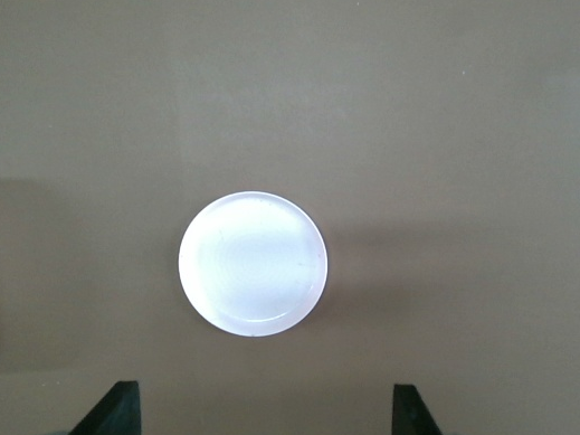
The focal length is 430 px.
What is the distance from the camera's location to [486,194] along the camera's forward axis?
21.22 inches

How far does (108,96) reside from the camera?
1.752ft

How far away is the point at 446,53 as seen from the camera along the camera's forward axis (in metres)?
0.520

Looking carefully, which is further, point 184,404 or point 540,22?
point 184,404

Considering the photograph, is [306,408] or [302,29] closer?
[302,29]

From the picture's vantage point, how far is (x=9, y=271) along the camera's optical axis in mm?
563

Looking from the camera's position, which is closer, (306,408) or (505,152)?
(505,152)

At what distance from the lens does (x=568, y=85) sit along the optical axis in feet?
1.710

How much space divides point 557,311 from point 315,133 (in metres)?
0.394

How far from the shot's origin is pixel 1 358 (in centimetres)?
57.9

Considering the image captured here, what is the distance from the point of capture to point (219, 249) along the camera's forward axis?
21.69 inches

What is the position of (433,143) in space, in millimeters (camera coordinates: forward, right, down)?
(533, 176, -91)

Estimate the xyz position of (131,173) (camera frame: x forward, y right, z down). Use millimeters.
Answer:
(545, -197, -54)

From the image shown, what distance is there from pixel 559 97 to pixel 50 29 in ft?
2.025

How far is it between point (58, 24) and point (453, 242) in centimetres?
54.9

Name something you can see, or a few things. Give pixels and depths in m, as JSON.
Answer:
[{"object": "pink plate", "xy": [253, 262], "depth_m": 0.552}]

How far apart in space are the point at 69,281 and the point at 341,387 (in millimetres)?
386

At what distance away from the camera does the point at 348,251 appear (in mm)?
551
